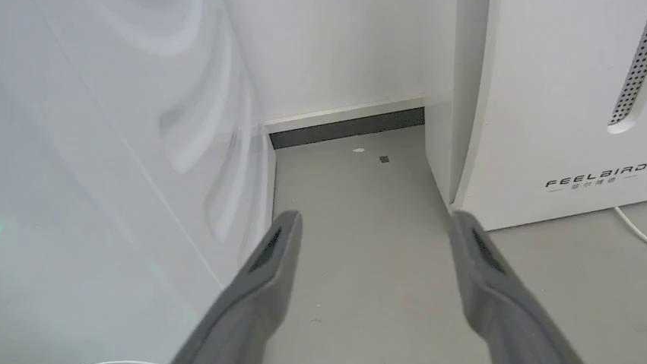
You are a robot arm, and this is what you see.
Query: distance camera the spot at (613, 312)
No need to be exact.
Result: 0.43m
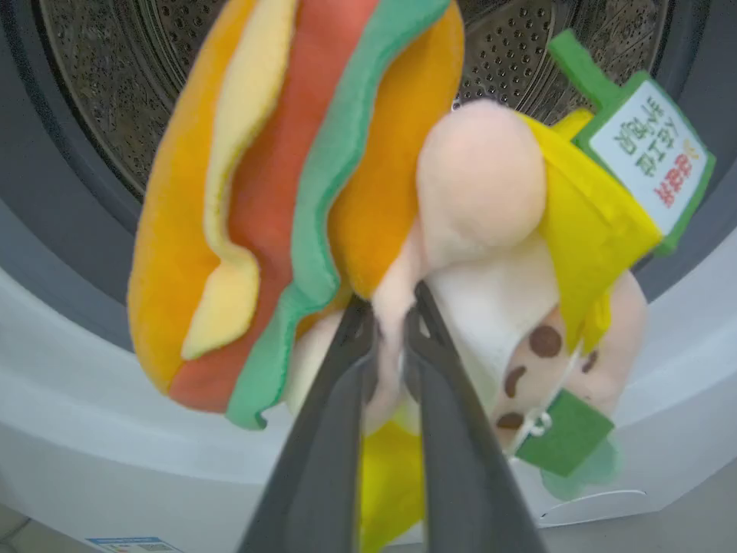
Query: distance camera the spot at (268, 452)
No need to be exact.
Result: 0.28m
